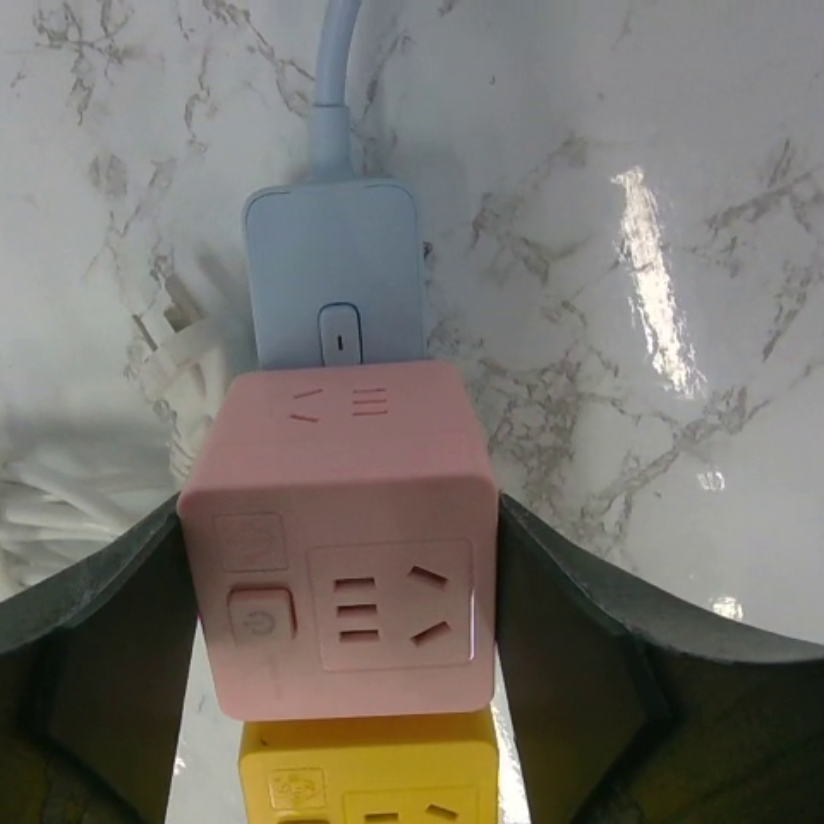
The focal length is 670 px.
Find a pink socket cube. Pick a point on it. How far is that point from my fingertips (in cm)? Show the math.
Where the fingertips would meet: pixel (345, 507), depth ≈ 14.9 cm
Pink socket cube: pixel (340, 502), depth ≈ 12.2 cm
Ahead = object depth − fingertip depth = 12.2 − 14.9 = -2.7 cm
Right of the fingertips ≈ 0.0 cm
Down from the fingertips ≈ -0.5 cm
Total distance = √(ahead² + right² + down²) = √((-2.7)² + 0.0² + (-0.5)²) = 2.7 cm
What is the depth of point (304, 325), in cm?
17.5
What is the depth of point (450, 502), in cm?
12.1
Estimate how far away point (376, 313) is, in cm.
17.0
